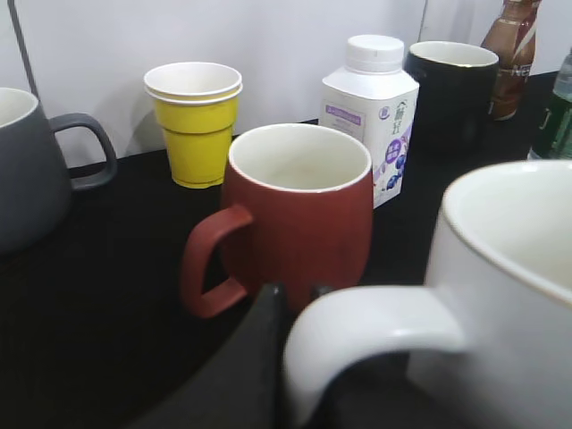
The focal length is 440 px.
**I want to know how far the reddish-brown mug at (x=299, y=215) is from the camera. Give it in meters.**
0.208 m.

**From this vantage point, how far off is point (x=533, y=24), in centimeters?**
45.2 cm.

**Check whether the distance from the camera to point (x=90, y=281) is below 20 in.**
Yes.

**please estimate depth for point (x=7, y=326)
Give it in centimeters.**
22.6 cm.

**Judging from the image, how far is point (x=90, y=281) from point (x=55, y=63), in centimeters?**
17.9 cm.

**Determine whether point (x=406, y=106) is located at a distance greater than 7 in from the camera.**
Yes.

